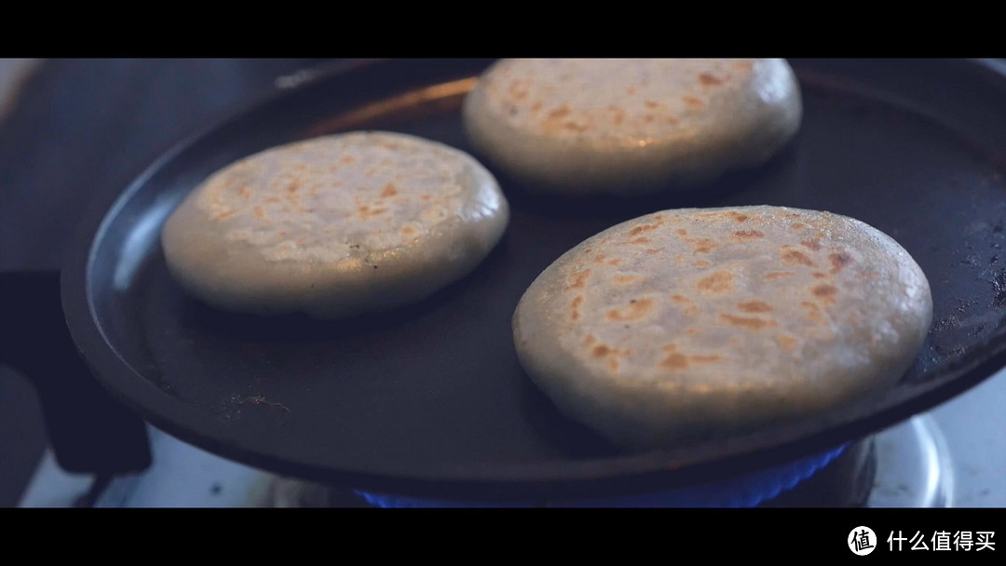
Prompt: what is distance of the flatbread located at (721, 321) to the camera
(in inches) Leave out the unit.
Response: 14.3

